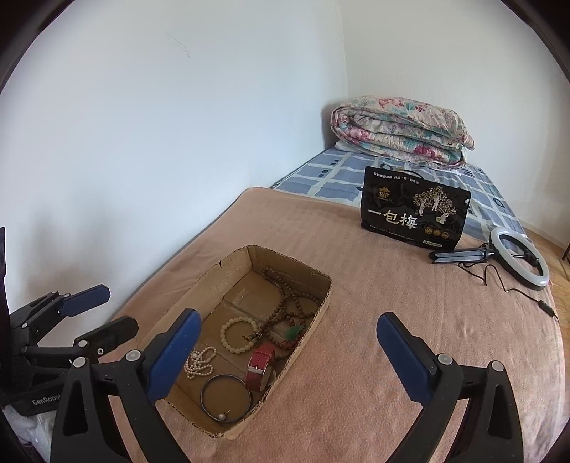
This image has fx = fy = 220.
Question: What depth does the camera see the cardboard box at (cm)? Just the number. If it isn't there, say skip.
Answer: 34.6

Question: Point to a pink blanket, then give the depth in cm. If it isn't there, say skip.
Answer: [372, 320], 31.2cm

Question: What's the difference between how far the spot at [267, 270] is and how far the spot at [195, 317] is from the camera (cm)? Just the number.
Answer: 27.9

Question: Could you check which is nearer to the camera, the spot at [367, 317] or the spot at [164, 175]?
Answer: spot at [367, 317]

